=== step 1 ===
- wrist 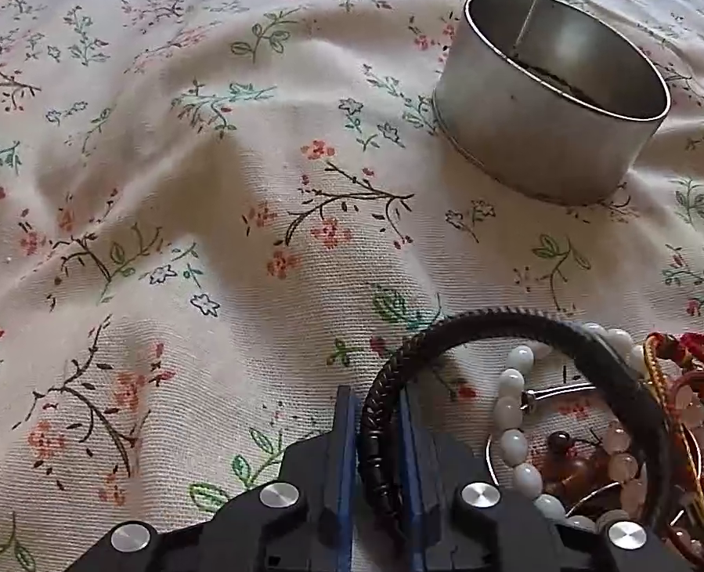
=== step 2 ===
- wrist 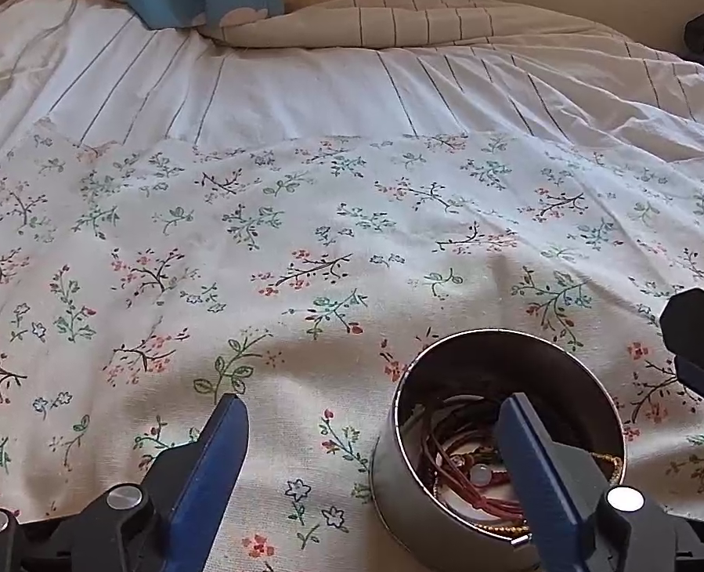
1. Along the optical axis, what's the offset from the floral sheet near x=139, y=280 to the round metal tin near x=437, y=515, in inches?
-6.3
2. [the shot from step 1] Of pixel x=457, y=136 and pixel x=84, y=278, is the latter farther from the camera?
no
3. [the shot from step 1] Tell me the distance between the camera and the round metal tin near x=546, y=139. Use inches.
6.2
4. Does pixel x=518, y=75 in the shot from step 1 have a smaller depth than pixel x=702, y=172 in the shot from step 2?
yes
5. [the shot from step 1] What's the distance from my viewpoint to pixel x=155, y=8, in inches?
10.8
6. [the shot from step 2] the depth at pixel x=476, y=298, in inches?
10.3
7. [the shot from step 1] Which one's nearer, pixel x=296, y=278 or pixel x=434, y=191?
pixel x=296, y=278
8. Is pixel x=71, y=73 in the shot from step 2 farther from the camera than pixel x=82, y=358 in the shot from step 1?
yes
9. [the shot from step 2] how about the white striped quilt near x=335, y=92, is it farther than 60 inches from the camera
no
